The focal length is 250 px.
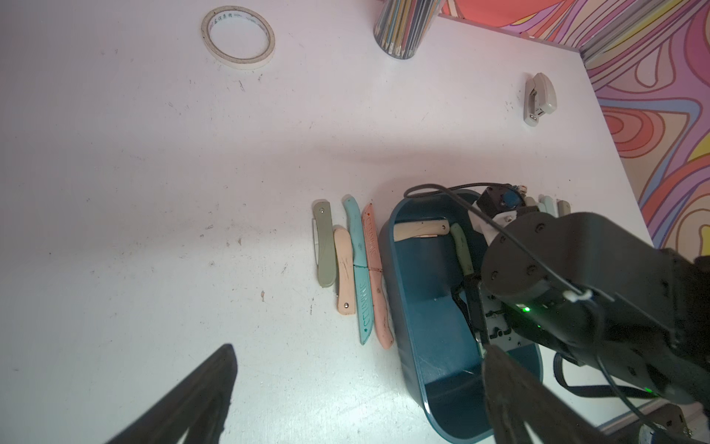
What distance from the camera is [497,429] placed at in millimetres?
84

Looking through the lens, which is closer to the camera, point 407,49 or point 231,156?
point 231,156

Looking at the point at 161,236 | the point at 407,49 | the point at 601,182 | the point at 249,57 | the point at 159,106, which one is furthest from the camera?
the point at 601,182

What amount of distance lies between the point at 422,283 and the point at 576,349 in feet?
0.563

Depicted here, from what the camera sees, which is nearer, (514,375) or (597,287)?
(514,375)

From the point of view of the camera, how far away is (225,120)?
12.20 inches

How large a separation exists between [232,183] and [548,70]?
2.360 ft

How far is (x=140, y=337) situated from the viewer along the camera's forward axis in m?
0.234

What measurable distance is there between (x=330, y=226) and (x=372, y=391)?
184mm

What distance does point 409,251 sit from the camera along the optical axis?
0.337 meters

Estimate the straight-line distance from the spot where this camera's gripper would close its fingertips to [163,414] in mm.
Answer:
59

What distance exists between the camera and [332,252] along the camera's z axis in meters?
0.303

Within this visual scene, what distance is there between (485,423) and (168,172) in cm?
42.1

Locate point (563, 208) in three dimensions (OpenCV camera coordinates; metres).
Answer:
(0.379, -0.016, 0.451)

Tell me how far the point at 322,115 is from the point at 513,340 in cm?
33.7

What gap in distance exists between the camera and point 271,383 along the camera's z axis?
0.257 metres

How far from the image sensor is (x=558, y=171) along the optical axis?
48.3 centimetres

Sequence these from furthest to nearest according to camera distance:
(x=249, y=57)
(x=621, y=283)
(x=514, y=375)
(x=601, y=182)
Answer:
(x=601, y=182) > (x=249, y=57) > (x=621, y=283) > (x=514, y=375)

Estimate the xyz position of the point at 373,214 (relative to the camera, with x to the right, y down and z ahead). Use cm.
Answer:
(2.5, -0.4, 33.4)

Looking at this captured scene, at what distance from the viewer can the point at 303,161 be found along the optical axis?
1.076ft

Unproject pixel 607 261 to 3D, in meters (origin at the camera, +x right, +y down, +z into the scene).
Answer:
(0.131, 0.021, 0.128)

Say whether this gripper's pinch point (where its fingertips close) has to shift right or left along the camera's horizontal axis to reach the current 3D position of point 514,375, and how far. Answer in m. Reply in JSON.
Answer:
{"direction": "right", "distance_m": 0.049}

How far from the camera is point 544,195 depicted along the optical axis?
449 mm

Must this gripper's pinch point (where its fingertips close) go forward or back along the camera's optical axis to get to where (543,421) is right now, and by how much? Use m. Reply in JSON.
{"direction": "back", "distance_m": 0.031}

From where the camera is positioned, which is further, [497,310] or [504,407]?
[497,310]

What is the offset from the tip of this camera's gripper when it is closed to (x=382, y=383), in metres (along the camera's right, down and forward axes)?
(0.032, 0.129, 0.193)
